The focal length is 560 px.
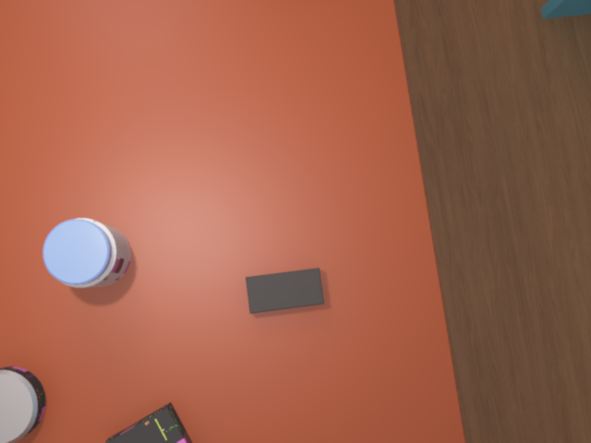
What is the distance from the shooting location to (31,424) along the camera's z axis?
0.622 metres

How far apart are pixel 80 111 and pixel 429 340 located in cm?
52.3

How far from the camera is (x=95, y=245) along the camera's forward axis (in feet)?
1.903

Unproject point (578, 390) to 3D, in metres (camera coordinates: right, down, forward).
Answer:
(0.801, 0.480, 1.635)

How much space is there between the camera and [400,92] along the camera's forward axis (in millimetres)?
735

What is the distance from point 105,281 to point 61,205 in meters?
0.131

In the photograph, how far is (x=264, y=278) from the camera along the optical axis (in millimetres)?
668

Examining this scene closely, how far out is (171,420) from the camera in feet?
2.088

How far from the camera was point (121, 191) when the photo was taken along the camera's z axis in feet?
2.266

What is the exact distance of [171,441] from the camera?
0.634 meters

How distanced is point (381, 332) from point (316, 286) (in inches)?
4.12

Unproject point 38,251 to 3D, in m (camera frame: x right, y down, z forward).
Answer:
(-0.316, 0.037, 0.674)

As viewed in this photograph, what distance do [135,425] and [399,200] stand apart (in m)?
0.418

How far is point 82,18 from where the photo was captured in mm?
710

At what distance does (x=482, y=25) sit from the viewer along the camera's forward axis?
1732 millimetres

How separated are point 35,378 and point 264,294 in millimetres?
288

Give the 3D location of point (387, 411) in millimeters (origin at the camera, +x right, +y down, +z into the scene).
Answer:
(111, 231, 689)

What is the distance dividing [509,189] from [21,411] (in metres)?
1.449
